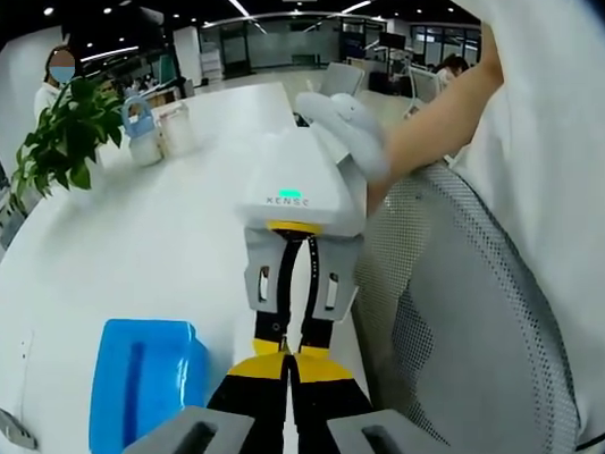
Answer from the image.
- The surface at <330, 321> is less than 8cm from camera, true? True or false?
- false
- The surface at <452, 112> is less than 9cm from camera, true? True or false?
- false
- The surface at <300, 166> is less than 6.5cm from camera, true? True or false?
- false
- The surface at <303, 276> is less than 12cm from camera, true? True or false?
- false
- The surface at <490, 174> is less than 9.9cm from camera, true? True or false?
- false
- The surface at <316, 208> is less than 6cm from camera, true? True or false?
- false
